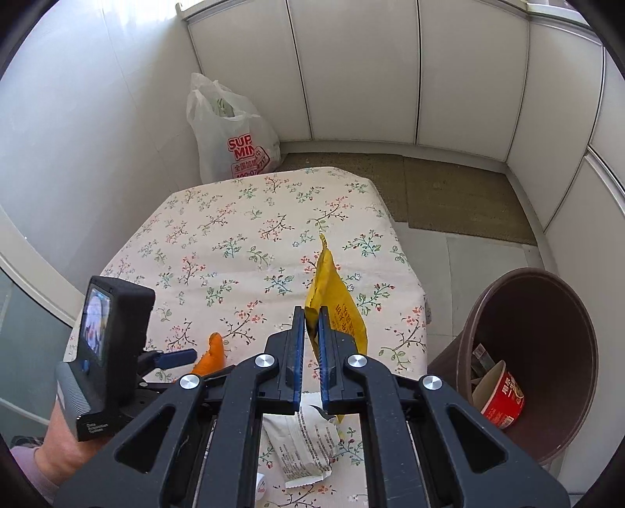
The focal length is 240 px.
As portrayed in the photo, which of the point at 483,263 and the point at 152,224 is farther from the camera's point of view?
the point at 483,263

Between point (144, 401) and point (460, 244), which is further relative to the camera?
point (460, 244)

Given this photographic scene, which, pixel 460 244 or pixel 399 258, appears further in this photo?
pixel 460 244

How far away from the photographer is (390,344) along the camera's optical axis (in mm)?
240

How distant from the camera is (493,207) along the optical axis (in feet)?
2.162

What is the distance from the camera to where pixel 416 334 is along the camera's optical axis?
0.795 feet

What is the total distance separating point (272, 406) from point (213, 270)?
1.009 feet

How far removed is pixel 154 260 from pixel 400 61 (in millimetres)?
861

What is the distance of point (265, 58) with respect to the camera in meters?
0.616

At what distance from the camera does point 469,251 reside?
0.581m

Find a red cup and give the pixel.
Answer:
(502, 399)

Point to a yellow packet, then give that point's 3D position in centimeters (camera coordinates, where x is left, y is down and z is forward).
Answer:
(344, 313), at (-1.9, 3.5, 14.3)

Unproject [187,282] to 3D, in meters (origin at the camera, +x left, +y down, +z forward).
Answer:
(0.189, 0.041, 0.330)

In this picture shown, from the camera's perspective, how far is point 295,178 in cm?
44.0

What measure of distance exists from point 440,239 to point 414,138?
1.373ft

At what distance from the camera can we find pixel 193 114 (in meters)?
0.652

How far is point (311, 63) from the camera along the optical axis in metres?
0.617

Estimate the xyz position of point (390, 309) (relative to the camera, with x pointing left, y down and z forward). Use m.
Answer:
(-0.091, 0.063, 0.265)

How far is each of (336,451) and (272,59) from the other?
0.981 meters

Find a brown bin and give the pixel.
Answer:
[547,313]
